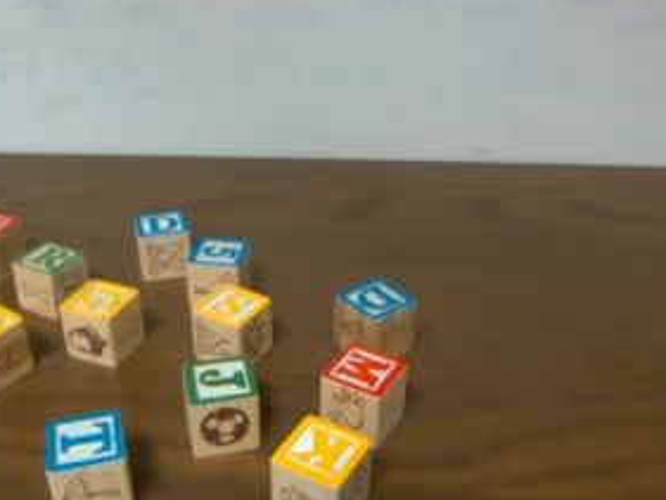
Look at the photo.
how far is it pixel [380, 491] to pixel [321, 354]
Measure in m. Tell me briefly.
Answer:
Best guess: 0.097 m.
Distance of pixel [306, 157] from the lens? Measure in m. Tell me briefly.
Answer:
Roughly 0.619 m from the viewpoint.
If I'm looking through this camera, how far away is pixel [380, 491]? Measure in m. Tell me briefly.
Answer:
Approximately 0.316 m.
